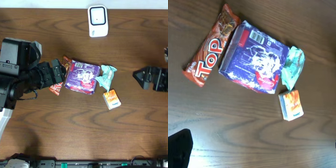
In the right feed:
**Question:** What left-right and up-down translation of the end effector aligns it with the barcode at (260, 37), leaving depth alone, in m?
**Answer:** 0.007 meters left, then 0.018 meters up

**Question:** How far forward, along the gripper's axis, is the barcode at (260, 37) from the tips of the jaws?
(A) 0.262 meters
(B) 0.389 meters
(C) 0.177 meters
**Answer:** (A)

